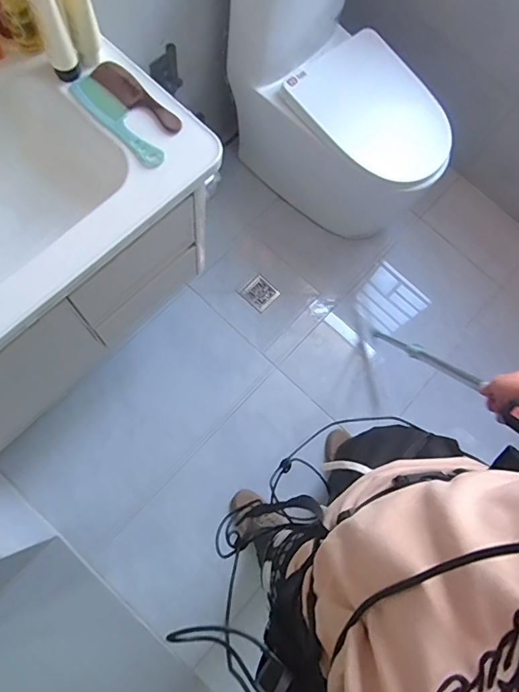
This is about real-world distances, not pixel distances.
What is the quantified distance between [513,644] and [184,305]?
1429 millimetres

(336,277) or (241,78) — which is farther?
(336,277)

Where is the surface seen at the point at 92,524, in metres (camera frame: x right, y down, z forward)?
(-0.504, 0.536, 1.395)

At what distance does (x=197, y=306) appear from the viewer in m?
1.578

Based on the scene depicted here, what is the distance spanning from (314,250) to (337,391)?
52.2 centimetres

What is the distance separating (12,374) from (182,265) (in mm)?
632

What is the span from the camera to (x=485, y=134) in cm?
167.7

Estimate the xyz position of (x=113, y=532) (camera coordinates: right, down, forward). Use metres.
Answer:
(-0.444, 0.568, 1.410)

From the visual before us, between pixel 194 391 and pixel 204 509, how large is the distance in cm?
38.6

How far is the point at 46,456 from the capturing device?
1.408 meters

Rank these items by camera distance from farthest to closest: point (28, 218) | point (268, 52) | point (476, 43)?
1. point (476, 43)
2. point (268, 52)
3. point (28, 218)

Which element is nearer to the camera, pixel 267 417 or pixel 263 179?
pixel 267 417

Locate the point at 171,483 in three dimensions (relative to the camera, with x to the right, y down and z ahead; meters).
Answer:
(-0.290, 0.454, 1.526)

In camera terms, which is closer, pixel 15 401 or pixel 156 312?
pixel 15 401

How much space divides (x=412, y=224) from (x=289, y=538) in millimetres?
1430

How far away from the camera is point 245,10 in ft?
3.941

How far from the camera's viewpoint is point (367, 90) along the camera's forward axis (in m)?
1.505

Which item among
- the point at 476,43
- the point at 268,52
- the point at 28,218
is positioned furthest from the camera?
the point at 476,43

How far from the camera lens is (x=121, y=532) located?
1421mm

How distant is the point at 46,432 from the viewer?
1.426 meters

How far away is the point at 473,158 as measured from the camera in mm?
1756

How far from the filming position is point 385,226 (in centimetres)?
170.7

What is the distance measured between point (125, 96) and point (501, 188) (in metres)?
1.523
